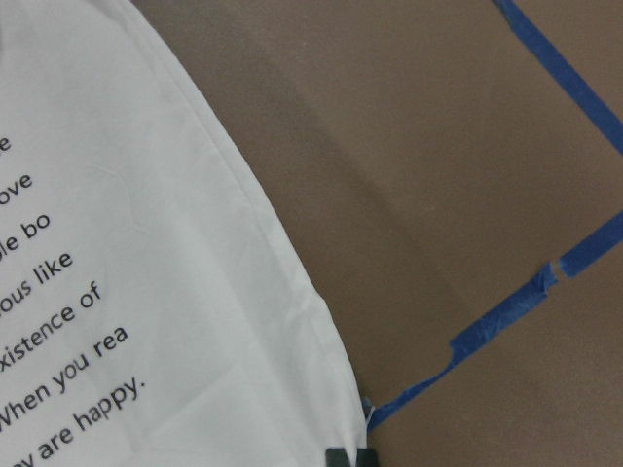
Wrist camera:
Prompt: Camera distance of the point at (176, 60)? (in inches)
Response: 8.8 inches

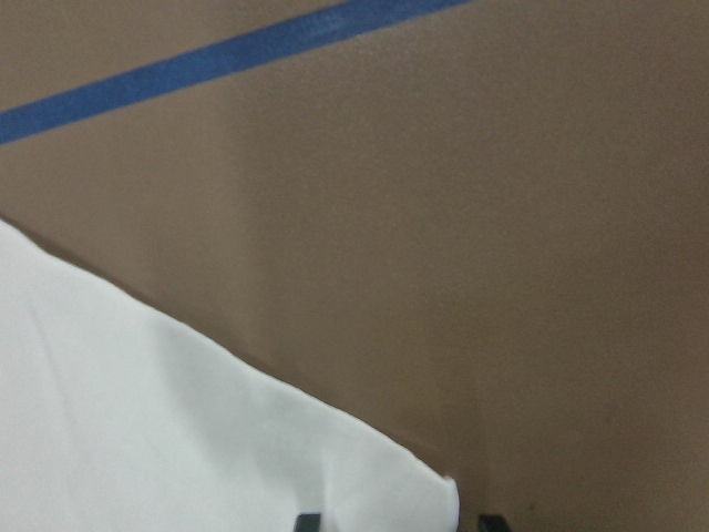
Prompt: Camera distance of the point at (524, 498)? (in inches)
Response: 6.0 inches

